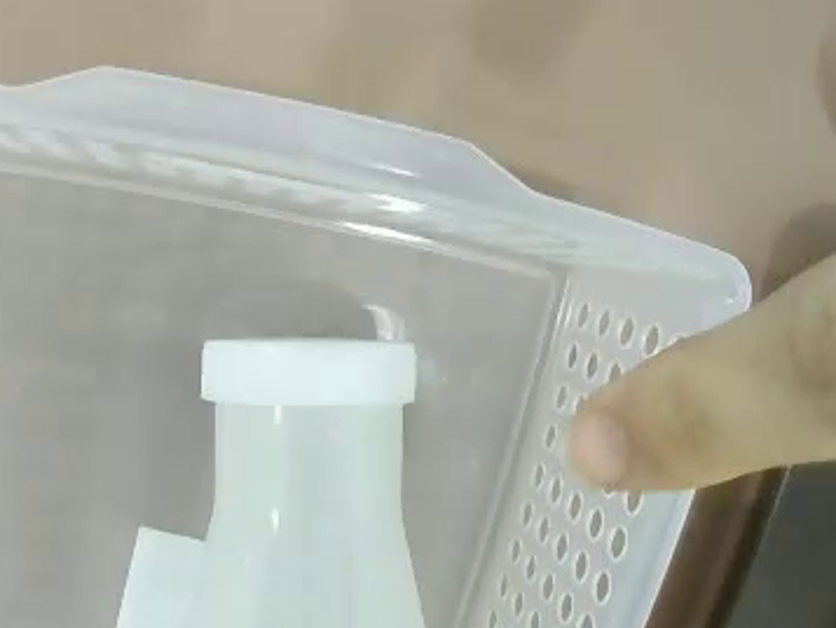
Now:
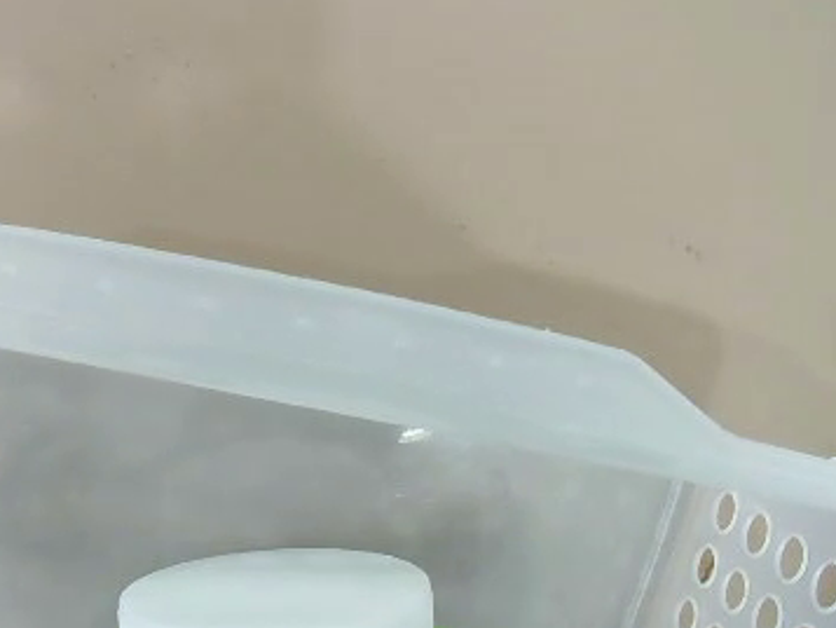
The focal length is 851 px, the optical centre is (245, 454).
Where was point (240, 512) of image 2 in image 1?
[231, 316]
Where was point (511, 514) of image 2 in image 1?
[426, 319]
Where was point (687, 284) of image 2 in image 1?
[547, 157]
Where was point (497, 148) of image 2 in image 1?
[407, 63]
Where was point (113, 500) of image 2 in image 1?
[140, 309]
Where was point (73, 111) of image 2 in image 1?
[117, 37]
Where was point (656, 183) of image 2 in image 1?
[522, 87]
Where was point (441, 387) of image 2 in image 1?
[362, 159]
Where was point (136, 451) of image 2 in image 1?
[158, 272]
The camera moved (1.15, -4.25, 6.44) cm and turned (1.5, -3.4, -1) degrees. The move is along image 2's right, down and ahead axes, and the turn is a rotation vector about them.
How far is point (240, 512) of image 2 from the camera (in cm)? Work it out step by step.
Match in image 1: (231, 316)
Lens distortion: small
Corrected for the turn = (231, 316) rotated by (-1.5, 3.4, 1) degrees = (284, 339)
Shift in y = 339 - 512 = -173 px
Pixels from centre = 339 - 454 = -115 px
Depth = (focal length * move down - pixels from centre * move ahead) / shift = (851 * (-4.25) - (-115) * 6.44) / (-173) = (-3616.75 - (-740.6)) / (-173) = -2876.15 / (-173) = 16.6 cm
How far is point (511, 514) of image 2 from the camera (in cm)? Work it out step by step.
Match in image 1: (426, 319)
Lens distortion: too large to triangulate
Depth ~ 16.3 cm
